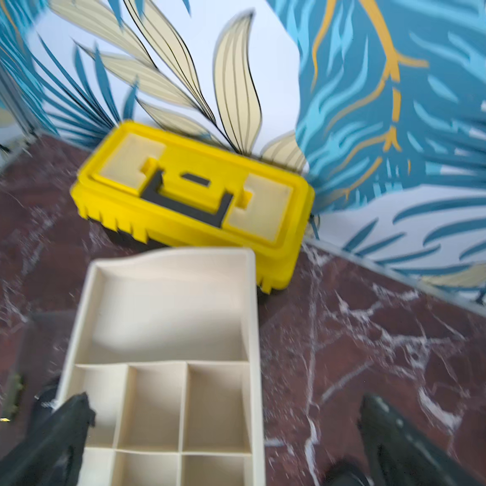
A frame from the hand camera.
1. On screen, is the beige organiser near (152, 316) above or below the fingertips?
above
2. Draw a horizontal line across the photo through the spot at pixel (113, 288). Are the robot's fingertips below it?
yes
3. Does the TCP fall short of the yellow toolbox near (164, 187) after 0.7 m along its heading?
no
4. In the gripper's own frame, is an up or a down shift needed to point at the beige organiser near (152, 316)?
down
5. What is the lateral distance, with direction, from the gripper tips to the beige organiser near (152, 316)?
7.1 cm left
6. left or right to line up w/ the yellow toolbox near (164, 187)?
left
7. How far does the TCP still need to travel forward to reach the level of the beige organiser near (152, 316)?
roughly 15.9 cm
